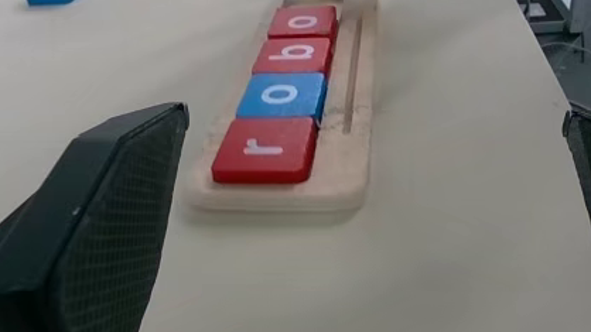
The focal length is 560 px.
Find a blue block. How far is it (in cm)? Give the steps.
Pixel: (274, 95)
Endpoints: (244, 94), (325, 97)
Size in pixels = √((325 − 244)² + (97 − 94)²) = 81 px
True size ≈ 3.4 cm
Distance from the camera = focal length × true size / size in pixels = 560 × 3.4 / 81 = 23.5 cm
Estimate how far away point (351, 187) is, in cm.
18.9
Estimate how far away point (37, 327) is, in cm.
5.9
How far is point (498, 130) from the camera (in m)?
0.223
